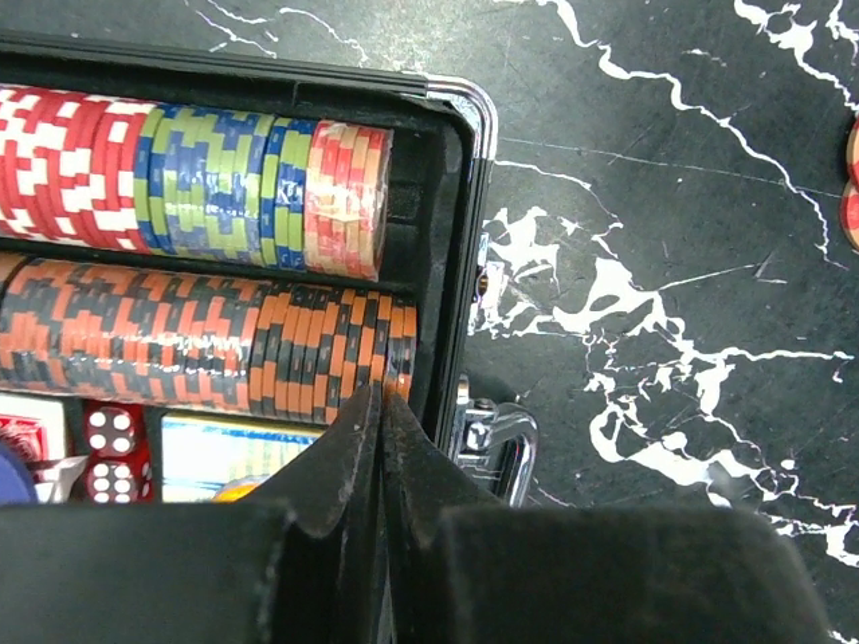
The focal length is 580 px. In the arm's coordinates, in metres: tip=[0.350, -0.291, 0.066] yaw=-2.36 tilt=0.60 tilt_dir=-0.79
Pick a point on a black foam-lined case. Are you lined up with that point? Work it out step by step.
Black foam-lined case: pixel (435, 110)
Where the gripper would land, going straight down: (381, 340)
Offset right in the image: about 0.013 m
Offset up in the image: about 0.070 m
Image right, in the arm's axes = (cos(yaw), sin(yaw)) = (cos(-2.36), sin(-2.36)) = (-0.710, -0.704)
Image up, in the arm's axes = (-sin(yaw), cos(yaw)) = (0.704, -0.710)
Move = offset right * image right + offset up * image up = 0.013 * (-0.710, -0.704) + 0.070 * (0.704, -0.710) = (0.040, -0.059) m
Goal = tip + move = (0.350, -0.291) + (0.040, -0.059) = (0.390, -0.350) m
Distance to move = sqrt(0.040^2 + (-0.059)^2) = 0.071 m
Lined up (within 0.02 m)? 0.071 >= 0.02, so no
